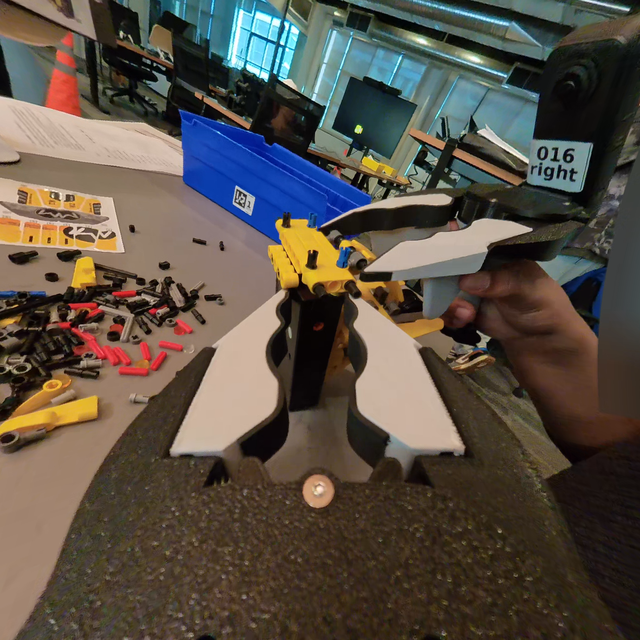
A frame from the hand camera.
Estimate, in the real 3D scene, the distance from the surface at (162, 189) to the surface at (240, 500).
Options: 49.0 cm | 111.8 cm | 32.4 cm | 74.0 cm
49.0 cm
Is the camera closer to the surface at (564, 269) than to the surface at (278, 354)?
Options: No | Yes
No
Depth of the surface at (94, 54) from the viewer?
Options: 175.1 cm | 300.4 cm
300.4 cm
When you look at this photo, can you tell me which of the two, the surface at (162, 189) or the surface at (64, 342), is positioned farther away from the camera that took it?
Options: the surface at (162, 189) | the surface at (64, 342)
the surface at (162, 189)
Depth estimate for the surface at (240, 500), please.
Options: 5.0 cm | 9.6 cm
5.0 cm
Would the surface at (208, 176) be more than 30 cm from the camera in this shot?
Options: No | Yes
Yes
